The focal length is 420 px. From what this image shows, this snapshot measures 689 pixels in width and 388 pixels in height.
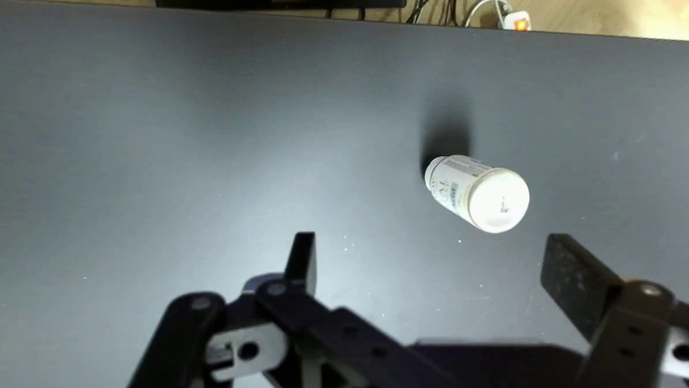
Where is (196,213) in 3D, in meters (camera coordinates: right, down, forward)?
(-0.134, 0.017, 0.388)

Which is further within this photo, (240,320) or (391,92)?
(391,92)

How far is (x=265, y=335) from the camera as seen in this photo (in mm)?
112

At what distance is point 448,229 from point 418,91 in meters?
0.14

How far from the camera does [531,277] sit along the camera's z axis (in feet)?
1.54

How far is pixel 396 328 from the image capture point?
1.490 feet

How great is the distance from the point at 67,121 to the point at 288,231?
205 millimetres

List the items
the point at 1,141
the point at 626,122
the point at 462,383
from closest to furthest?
1. the point at 462,383
2. the point at 1,141
3. the point at 626,122

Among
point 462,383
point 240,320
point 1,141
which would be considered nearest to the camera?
point 462,383

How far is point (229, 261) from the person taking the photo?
1.325 feet

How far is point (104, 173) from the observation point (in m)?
0.37

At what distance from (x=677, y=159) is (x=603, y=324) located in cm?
49.4

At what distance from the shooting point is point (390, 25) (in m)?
0.38

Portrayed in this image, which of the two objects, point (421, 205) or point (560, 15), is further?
point (560, 15)

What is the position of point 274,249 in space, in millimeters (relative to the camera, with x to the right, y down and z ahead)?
(-68, 54, 409)

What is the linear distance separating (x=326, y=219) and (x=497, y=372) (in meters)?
0.33

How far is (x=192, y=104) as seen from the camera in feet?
1.21

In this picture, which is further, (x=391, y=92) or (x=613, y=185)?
(x=613, y=185)

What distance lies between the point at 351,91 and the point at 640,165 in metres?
0.33

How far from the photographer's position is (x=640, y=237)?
483 millimetres

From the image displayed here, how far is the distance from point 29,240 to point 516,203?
403 mm

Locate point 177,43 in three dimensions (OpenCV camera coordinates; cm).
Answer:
(-13.7, -12.4, 35.5)

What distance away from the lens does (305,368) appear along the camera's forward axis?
3.75 inches
